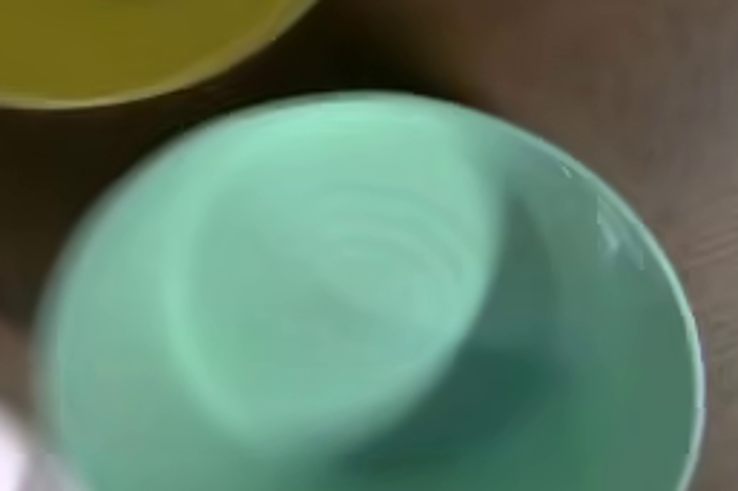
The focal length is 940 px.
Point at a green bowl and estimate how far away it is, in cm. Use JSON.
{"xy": [374, 363], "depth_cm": 21.8}
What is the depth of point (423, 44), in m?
0.197
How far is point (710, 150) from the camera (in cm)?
19.5
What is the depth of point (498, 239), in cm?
20.4
